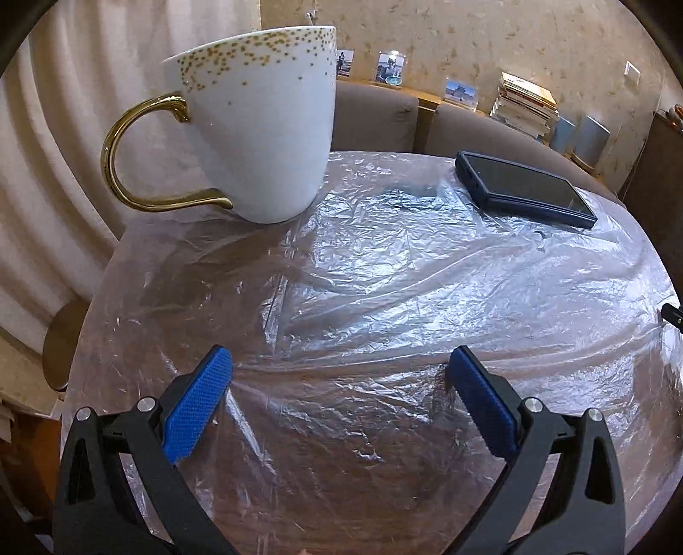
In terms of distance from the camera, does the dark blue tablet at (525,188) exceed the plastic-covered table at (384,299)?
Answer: Yes.
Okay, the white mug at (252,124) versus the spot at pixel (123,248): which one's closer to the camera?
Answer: Going with the white mug at (252,124).
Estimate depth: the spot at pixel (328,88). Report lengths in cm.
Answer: It's roughly 10.4 cm from the lens.
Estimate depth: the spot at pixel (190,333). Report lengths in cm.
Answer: It's roughly 11.5 cm from the lens.
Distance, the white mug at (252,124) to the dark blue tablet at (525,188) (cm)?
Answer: I get 21.1 cm.
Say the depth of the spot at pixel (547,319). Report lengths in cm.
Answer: I'd estimate 11.8 cm.
